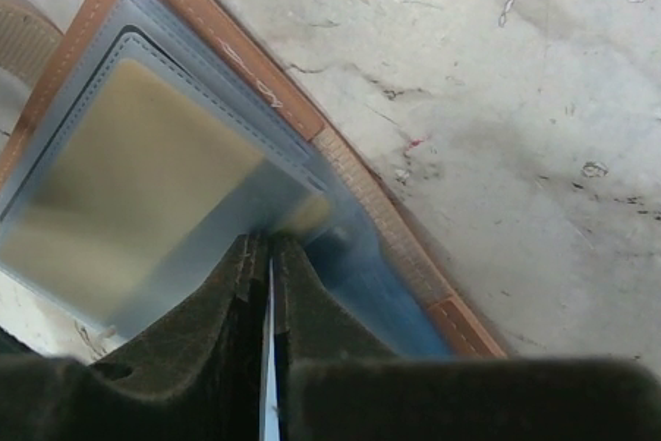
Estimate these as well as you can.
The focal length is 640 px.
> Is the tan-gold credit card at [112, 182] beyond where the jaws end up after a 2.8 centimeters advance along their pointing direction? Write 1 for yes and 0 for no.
0
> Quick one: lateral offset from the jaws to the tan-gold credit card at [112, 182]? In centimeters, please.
3.9 centimeters left.
